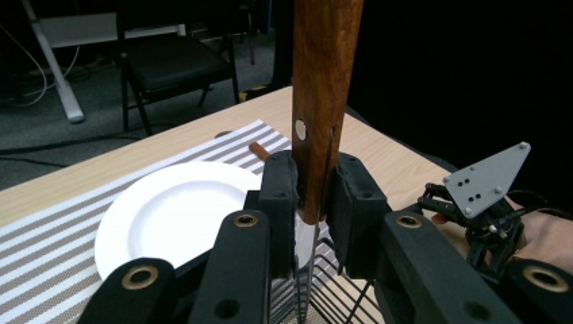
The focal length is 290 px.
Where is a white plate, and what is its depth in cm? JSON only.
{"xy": [164, 216], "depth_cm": 36.9}
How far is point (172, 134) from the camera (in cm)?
51.4
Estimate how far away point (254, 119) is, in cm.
56.9
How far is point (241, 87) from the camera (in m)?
1.921
